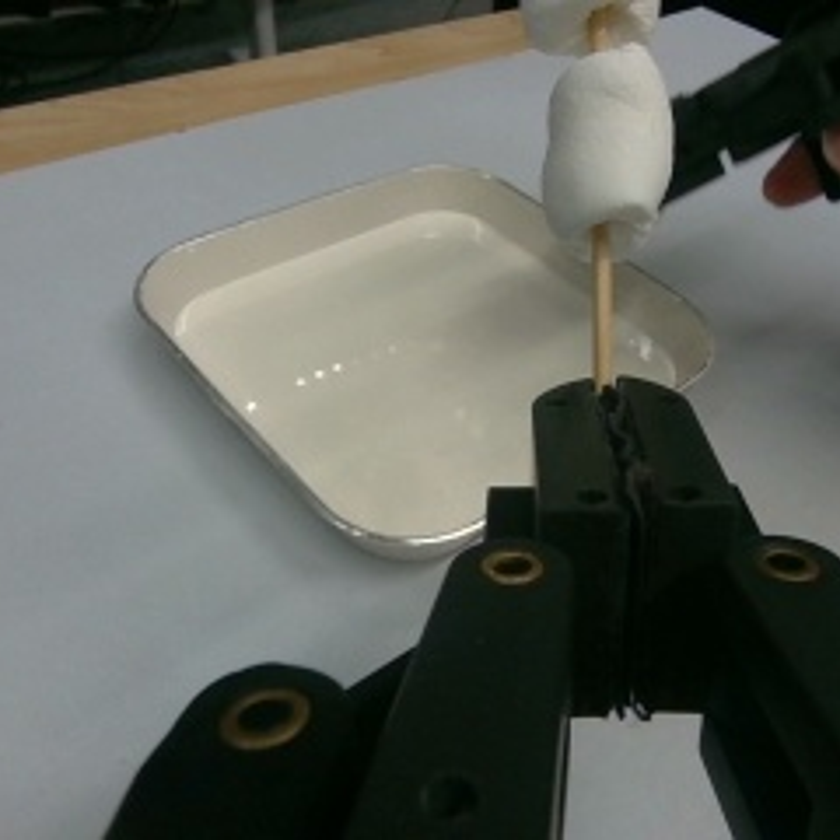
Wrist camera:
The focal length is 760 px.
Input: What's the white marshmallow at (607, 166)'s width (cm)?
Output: 2.4cm.
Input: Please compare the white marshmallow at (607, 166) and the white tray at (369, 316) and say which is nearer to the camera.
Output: The white marshmallow.
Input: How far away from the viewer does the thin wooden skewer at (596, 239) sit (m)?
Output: 0.153m.
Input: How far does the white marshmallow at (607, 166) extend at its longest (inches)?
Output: 1.3in.
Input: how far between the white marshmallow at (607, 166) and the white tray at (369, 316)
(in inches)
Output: 5.8in.
